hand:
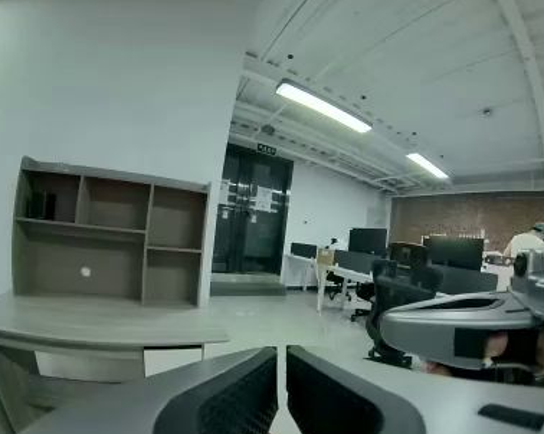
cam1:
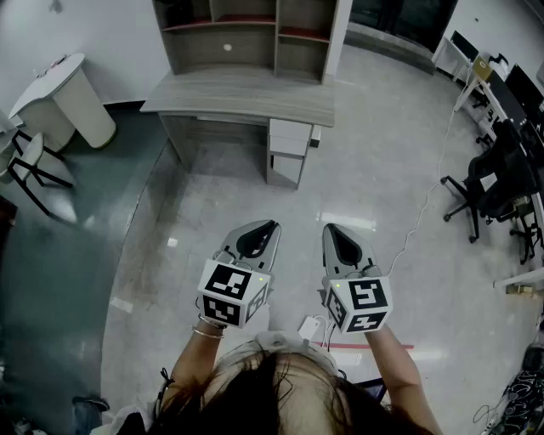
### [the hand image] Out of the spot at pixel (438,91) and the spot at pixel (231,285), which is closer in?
the spot at pixel (438,91)

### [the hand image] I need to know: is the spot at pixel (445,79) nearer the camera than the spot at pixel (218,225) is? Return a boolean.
true

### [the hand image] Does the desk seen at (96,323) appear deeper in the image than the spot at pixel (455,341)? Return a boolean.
true

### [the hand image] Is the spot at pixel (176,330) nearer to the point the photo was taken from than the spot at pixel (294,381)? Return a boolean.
false

